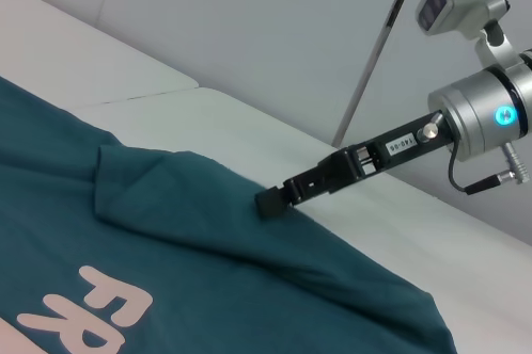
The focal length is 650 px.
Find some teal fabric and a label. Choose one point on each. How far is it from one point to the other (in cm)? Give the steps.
Teal fabric: pixel (33, 197), depth ~ 43.0 cm
Label: pixel (406, 142), depth ~ 44.4 cm
Difference in the image plane ~ 25.1 cm
Depth difference = 44.4 - 43.0 = 1.4 cm
Distance = sqrt(difference in the image plane**2 + depth difference**2) = sqrt(25.1**2 + 1.4**2) = 25.1 cm
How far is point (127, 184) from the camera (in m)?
0.480
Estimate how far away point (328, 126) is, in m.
0.814
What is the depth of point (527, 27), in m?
0.699
